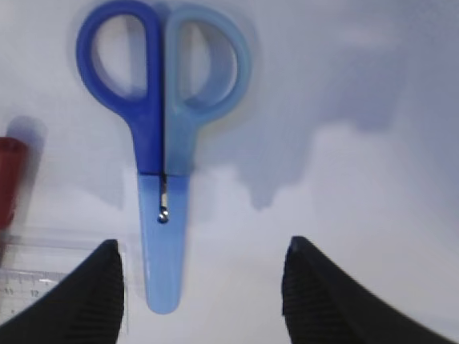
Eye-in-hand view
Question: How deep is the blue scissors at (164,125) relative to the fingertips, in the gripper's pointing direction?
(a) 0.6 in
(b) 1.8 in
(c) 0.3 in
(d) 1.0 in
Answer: d

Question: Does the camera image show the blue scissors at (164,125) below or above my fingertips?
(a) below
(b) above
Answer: b

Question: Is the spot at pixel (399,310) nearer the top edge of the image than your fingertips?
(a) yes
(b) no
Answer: b

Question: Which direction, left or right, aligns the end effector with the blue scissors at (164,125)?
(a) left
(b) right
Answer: a

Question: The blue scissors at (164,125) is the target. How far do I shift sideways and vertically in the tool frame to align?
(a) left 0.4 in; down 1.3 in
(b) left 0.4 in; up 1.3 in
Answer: b

